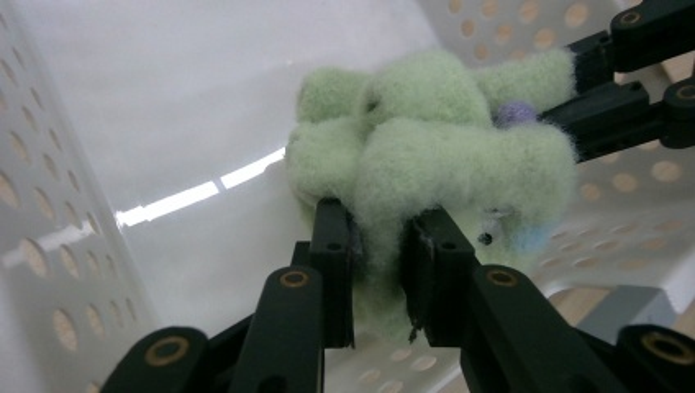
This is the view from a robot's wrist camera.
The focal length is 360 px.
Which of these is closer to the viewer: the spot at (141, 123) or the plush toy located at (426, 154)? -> Pretty sure it's the plush toy located at (426, 154).
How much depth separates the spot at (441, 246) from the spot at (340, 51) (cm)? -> Approximately 11.4 centimetres.
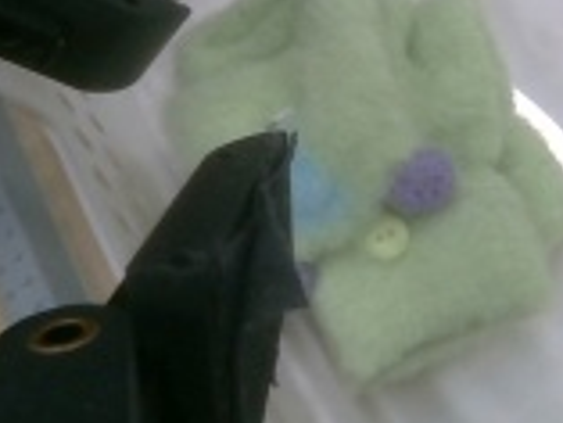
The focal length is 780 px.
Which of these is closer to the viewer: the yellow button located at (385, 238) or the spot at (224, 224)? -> Pretty sure it's the spot at (224, 224).
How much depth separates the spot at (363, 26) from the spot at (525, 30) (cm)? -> Approximately 4.9 centimetres.
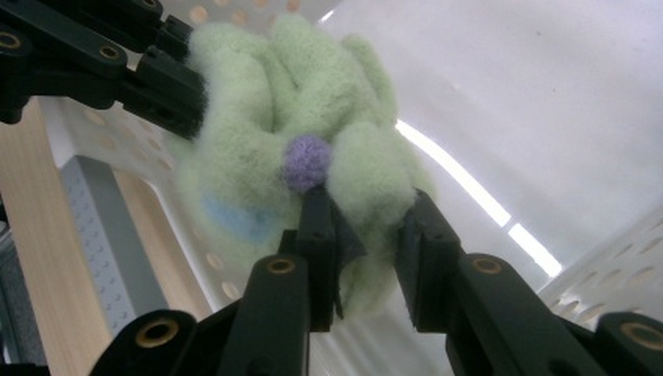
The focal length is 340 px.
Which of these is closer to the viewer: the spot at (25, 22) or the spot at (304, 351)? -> Pretty sure it's the spot at (304, 351).
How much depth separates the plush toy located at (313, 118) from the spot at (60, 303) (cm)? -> Approximately 12.5 centimetres.
